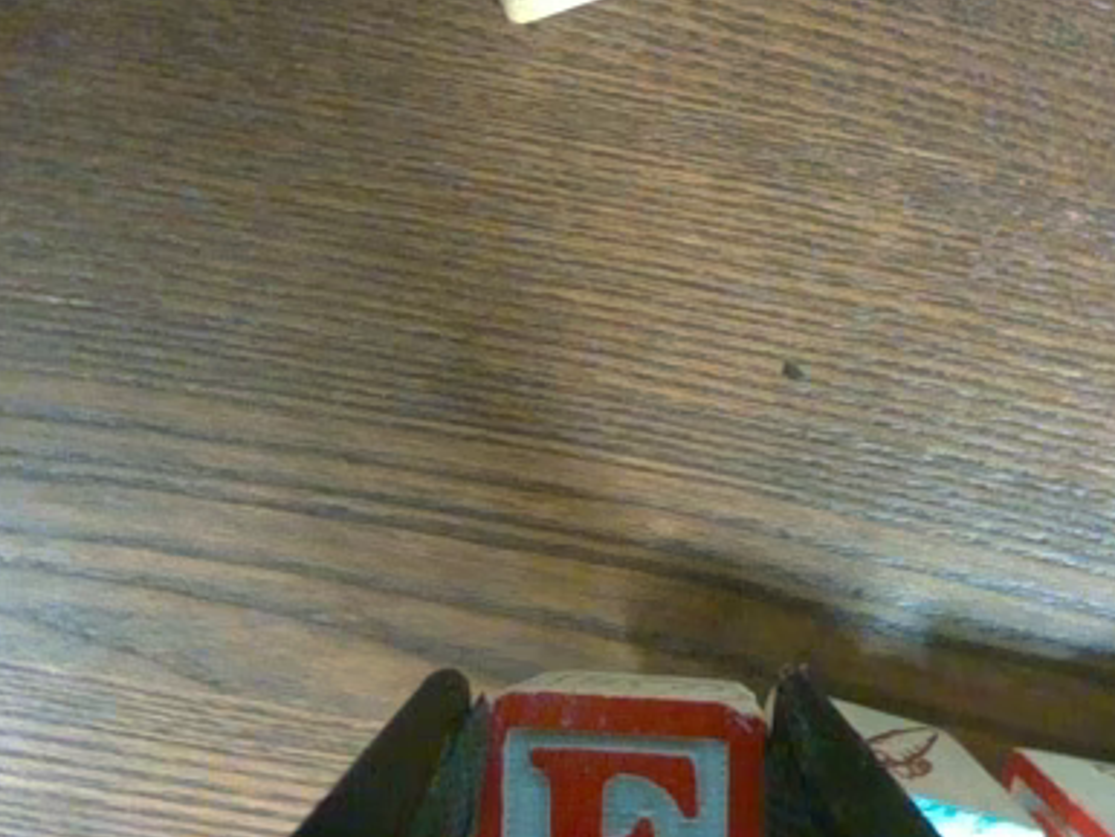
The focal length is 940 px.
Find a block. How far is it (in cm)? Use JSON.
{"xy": [621, 768], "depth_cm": 8.0}
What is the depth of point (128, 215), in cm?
13.2
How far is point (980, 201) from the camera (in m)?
0.14
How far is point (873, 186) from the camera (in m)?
0.14
